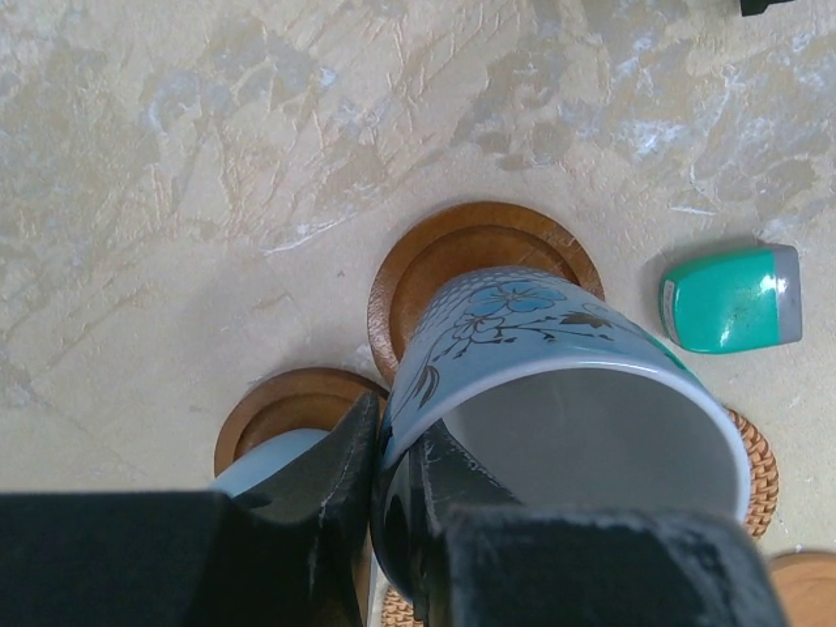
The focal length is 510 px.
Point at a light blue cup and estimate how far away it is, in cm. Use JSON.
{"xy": [567, 401], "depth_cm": 17.7}
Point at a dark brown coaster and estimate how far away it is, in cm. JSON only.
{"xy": [308, 397], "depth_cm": 24.9}
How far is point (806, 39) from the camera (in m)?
0.21
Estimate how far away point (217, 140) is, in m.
0.23
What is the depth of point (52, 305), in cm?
25.4
